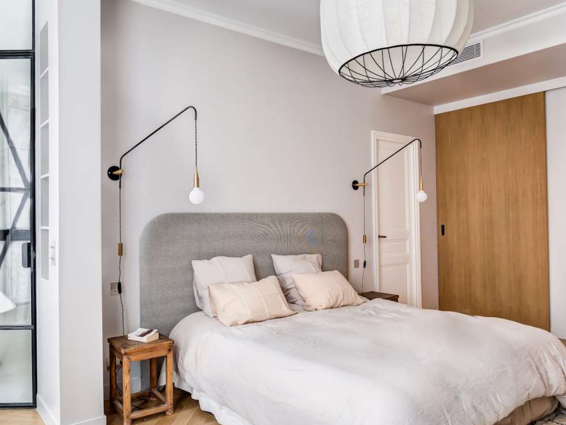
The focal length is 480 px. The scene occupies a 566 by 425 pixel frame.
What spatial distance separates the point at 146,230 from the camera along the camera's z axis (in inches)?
125

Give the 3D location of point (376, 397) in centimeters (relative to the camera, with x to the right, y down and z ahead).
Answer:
(36, 73, 194)

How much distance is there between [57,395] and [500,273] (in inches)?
171

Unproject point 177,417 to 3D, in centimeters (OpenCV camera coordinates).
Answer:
(-63, 122, 282)

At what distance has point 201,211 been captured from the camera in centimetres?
349

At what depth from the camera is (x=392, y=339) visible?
2633 millimetres

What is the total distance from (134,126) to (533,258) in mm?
4007

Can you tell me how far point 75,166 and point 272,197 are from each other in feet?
5.96

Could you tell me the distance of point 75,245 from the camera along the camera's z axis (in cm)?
251

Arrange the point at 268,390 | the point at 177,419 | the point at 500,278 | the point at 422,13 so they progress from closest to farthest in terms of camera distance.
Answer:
the point at 422,13
the point at 268,390
the point at 177,419
the point at 500,278

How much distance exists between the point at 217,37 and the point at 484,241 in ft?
11.4

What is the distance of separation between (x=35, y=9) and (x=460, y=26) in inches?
101

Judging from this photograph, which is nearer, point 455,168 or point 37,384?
point 37,384

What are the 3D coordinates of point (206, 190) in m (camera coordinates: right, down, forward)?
(-0.58, -0.17, 3.54)

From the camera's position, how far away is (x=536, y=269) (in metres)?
4.88

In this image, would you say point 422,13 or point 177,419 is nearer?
point 422,13

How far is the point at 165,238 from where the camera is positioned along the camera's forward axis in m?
3.26

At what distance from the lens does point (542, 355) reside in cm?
269

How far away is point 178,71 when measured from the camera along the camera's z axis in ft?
11.2

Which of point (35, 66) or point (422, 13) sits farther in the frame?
point (35, 66)

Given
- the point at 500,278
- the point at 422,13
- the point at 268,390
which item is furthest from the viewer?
the point at 500,278

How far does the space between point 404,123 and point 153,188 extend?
314 cm

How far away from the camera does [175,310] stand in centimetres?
329
